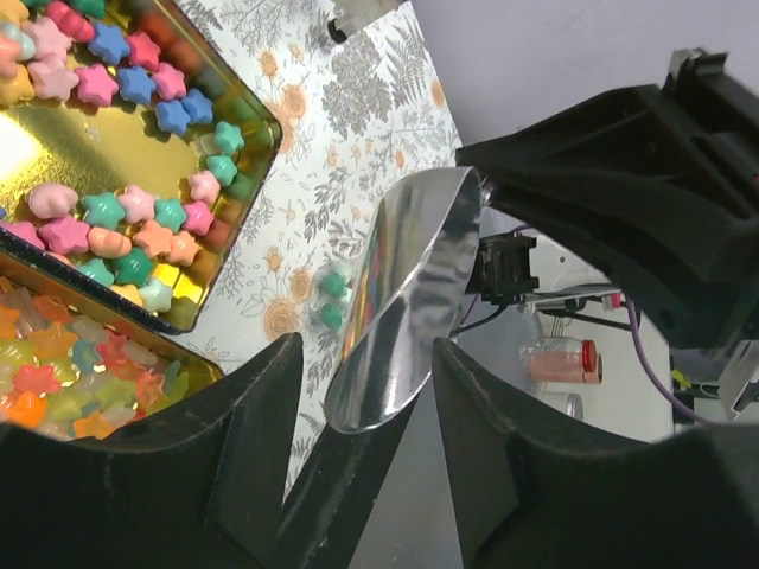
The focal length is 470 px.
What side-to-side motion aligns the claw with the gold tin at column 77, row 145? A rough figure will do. I'd say 171 mm to the left.
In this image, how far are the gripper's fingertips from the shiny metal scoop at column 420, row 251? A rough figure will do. Roughly 36 mm.
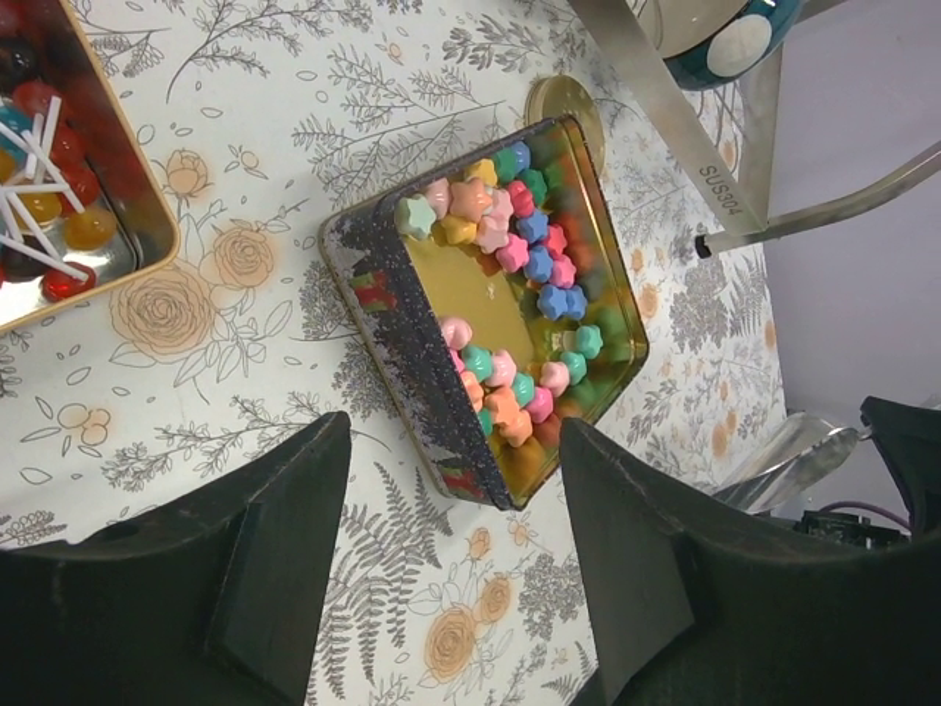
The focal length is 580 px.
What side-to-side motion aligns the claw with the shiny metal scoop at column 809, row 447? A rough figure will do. I'd say 254 mm to the right.
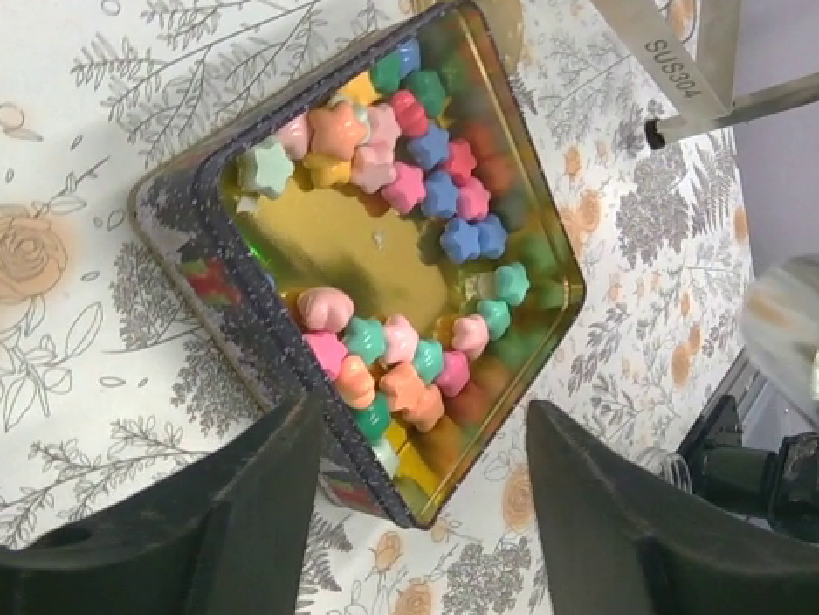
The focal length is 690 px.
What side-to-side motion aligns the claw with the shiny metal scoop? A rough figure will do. I'd say 141 mm to the right.
